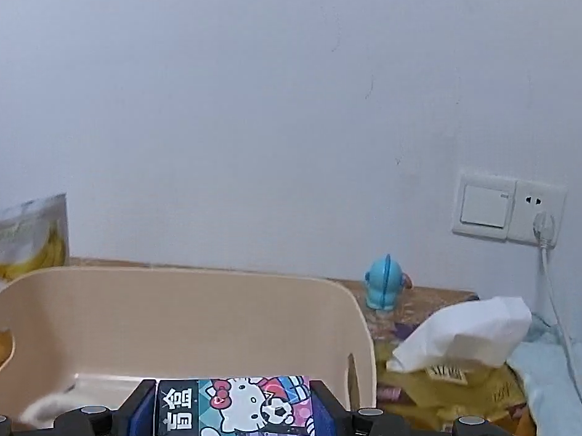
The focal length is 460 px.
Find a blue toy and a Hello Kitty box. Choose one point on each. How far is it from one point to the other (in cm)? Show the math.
Blue toy: at (386, 276), depth: about 54.5 cm
Hello Kitty box: at (212, 423), depth: about 11.9 cm
Gap in the image plane: about 19.8 cm
Depth gap = 54.5 - 11.9 = 42.6 cm
Straight-line distance = sqrt(gap in the image plane^2 + depth gap^2) = sqrt(19.8^2 + 42.6^2) = 47.0 cm
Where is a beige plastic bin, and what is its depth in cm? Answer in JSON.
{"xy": [95, 332], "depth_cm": 41.5}
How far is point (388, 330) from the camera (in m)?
0.522
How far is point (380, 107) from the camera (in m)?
0.548
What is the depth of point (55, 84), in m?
0.629
